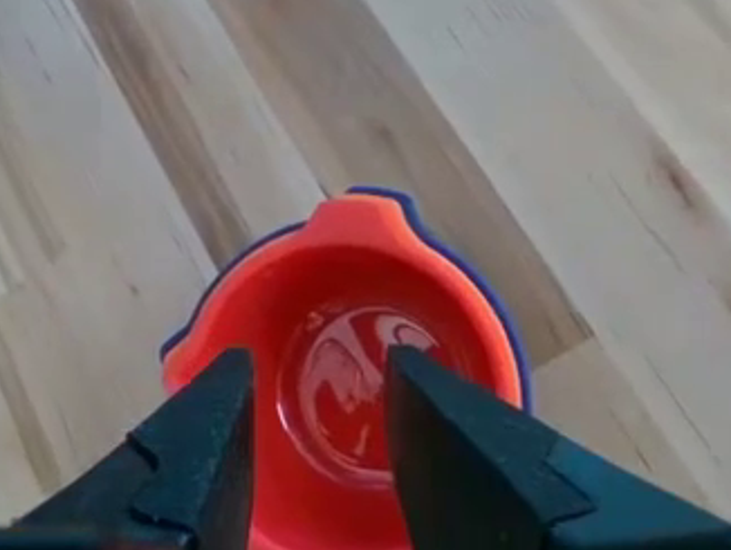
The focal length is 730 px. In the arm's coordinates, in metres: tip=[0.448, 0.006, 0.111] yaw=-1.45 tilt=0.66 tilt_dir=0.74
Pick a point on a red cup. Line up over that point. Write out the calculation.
Red cup: pixel (382, 279)
Going straight down, the gripper lands at: (458, 372)
Gap right in the picture ≈ -0.007 m
Gap up in the picture ≈ 0.022 m
Picture right, in the arm's axes = (cos(yaw), sin(yaw)) = (cos(-1.45), sin(-1.45)) = (0.121, -0.993)
Picture up, in the arm's axes = (-sin(yaw), cos(yaw)) = (0.993, 0.121)
Move = gap right × picture right + gap up × picture up = -0.007 × (0.121, -0.993) + 0.022 × (0.993, 0.121) = (0.021, 0.010) m
Target = tip + move = (0.448, 0.006) + (0.021, 0.010) = (0.469, 0.016) m
Distance to move = √(0.021² + 0.010²) = 0.023 m
Lined up before moving (within 0.02 m)? 0.023 ≥ 0.02, so no
